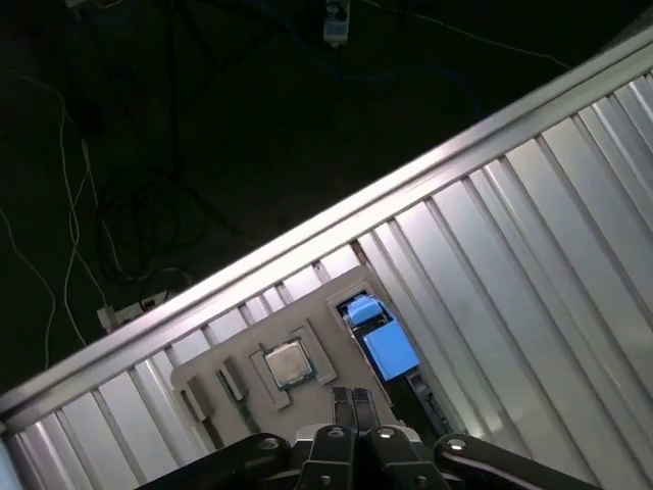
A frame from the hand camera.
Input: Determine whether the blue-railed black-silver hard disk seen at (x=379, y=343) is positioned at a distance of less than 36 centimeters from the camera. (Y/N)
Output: Y
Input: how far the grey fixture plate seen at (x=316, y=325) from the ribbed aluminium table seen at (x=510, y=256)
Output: It comes to 19 centimeters.
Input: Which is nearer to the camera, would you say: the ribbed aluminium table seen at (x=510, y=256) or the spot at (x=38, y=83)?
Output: It looks like the ribbed aluminium table seen at (x=510, y=256) is nearer.
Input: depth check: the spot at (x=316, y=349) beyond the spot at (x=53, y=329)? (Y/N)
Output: N
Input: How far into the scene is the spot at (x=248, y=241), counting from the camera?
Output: Looks like 121 centimeters.
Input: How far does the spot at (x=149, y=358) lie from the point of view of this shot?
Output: About 37 centimeters from the camera.
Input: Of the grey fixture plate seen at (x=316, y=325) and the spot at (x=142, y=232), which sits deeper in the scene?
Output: Farther: the spot at (x=142, y=232)
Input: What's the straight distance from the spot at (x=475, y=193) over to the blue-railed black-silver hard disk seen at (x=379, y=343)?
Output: 22 centimeters
